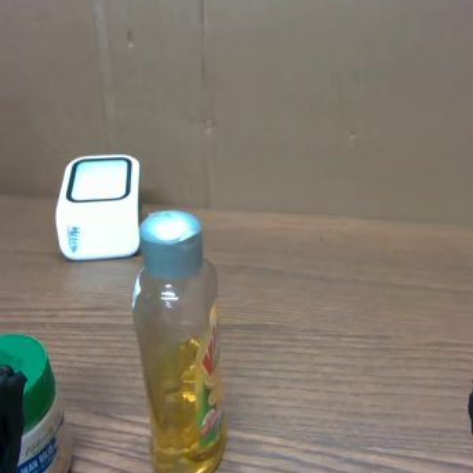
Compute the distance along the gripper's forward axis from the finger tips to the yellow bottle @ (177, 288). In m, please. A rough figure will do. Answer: 0.12
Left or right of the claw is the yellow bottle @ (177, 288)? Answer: left
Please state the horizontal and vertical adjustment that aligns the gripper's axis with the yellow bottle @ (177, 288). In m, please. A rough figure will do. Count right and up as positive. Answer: [-0.04, -0.05]
